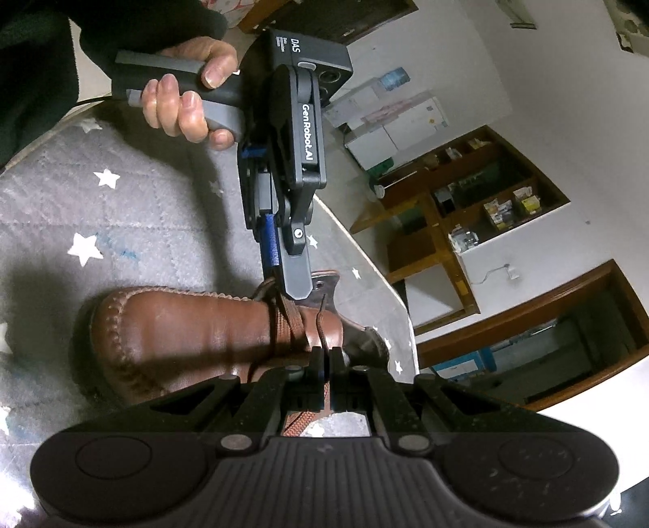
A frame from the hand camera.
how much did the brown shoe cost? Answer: i can't tell the shoe's price from a photo.
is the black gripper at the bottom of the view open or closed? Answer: it looks closed
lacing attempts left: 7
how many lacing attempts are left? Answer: there are 7 lacing attempts left.
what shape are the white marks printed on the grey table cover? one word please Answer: star
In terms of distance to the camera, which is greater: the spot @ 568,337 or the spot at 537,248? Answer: The spot @ 568,337 is deeper.
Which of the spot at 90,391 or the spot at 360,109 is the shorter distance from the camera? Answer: the spot at 90,391
